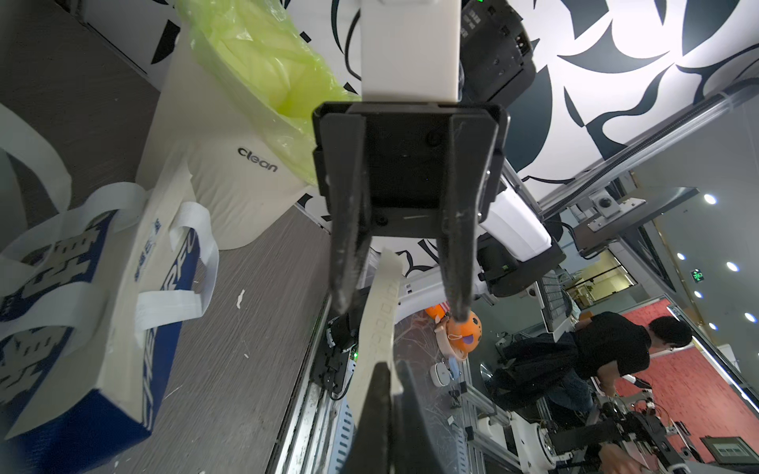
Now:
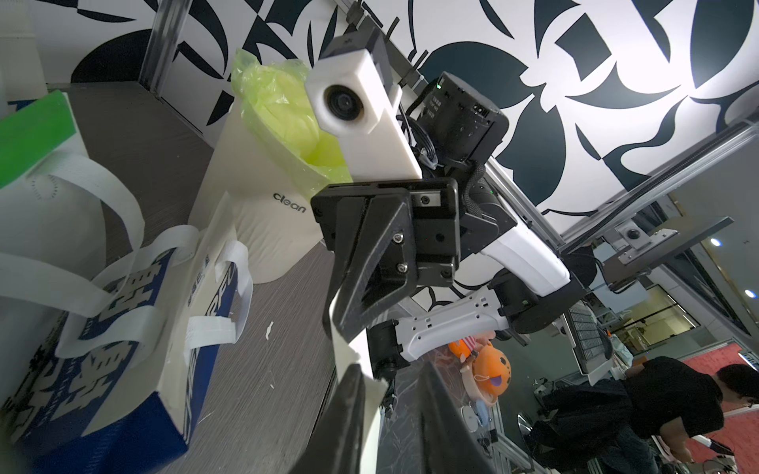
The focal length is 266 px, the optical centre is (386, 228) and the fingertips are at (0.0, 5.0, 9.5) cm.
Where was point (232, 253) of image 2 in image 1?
[190, 218]
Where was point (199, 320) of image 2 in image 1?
[152, 297]
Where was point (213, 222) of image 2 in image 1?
[162, 181]
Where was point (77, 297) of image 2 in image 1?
out of view
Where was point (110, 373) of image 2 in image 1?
[41, 361]
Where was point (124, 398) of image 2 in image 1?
[57, 394]
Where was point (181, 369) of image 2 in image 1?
[133, 354]
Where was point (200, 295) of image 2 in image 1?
[151, 267]
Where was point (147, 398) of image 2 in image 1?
[84, 397]
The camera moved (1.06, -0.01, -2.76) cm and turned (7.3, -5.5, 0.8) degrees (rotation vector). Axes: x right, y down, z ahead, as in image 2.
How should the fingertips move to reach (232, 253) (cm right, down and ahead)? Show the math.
Same point in image 1: (190, 218)
Lens distortion: small
Corrected for the turn = (190, 218) rotated by (-7.3, 5.5, -0.8) degrees = (226, 254)
Disparity in x = 226 - 232 = -6 px, too small to triangulate
Estimated depth ≈ 28.5 cm
Right of the camera = (x - centre x) · depth / focal length = (232 - 386) · 28.5 / 266 = -16.5 cm
Down from the camera = (y - centre y) · depth / focal length = (253 - 228) · 28.5 / 266 = 2.7 cm
From the fingertips = (right, down, depth) - fingertips = (-16.5, 2.7, 28.5) - (0.0, 5.0, 9.5) = (-16.5, -2.3, 19.0) cm
Would closing now pinch that exact spot? no
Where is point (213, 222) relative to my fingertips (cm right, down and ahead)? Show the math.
Same point in image 1: (162, 181)
Lens distortion: small
Corrected for the turn = (162, 181) rotated by (-7.3, 5.5, -0.8) degrees = (205, 220)
Disparity in x = 205 - 213 = -8 px, too small to triangulate
Estimated depth ≈ 25.9 cm
Right of the camera = (x - centre x) · depth / focal length = (213 - 386) · 25.9 / 266 = -16.8 cm
Down from the camera = (y - centre y) · depth / focal length = (222 - 228) · 25.9 / 266 = -0.6 cm
From the fingertips = (right, down, depth) - fingertips = (-16.8, -0.6, 25.9) - (0.0, 5.0, 9.5) = (-16.8, -5.6, 16.4) cm
Would closing now pinch that exact spot? no
